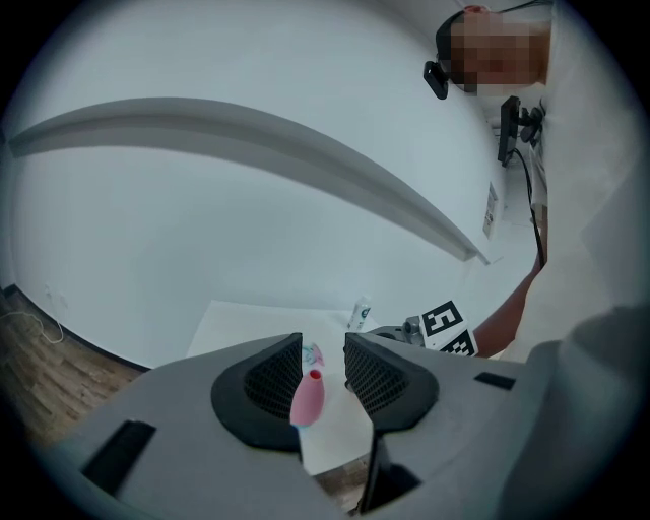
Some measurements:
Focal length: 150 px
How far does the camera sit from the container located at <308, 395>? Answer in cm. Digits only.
22.1
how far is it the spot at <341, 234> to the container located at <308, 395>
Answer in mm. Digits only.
658
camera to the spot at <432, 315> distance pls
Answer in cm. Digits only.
19.3
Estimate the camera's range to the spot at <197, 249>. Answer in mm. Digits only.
527
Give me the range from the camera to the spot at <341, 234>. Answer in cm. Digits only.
75.3
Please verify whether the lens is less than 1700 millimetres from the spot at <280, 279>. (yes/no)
Yes.
